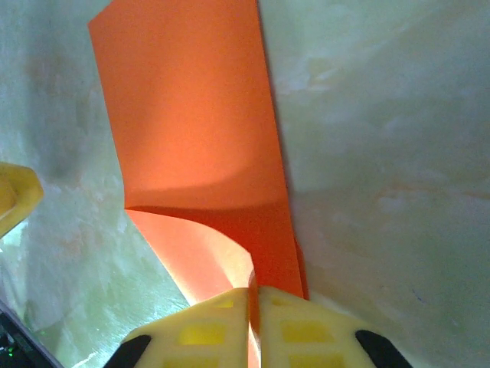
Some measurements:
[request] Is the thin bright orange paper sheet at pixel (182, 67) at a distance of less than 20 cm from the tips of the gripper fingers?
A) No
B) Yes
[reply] B
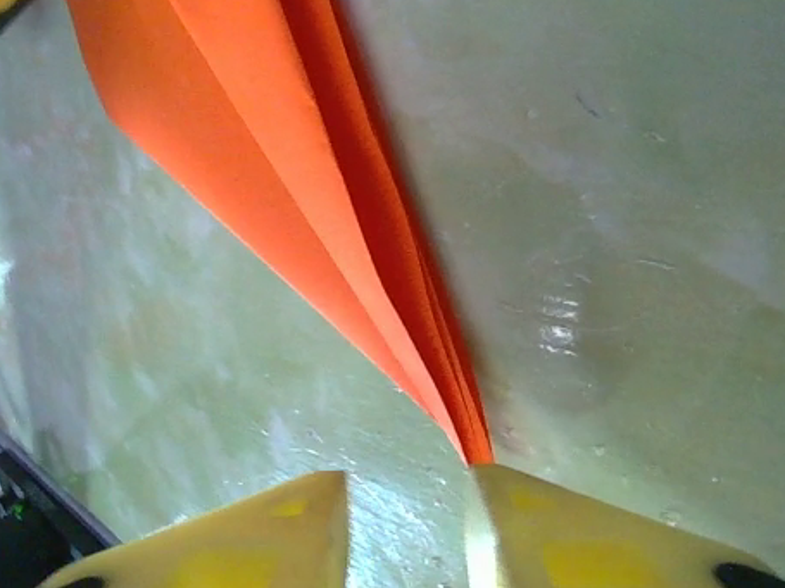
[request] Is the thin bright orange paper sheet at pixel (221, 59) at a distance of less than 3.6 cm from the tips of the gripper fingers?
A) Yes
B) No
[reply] B
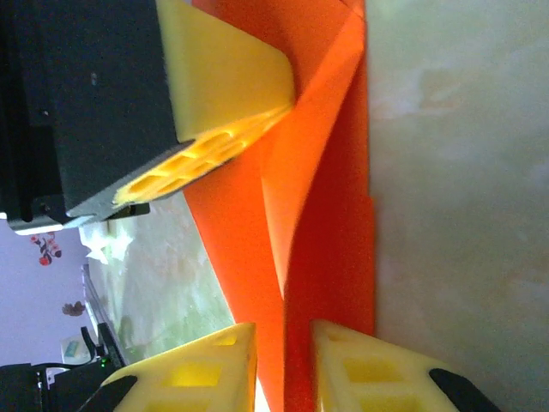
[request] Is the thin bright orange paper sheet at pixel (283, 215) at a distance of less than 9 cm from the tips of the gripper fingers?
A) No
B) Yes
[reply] B
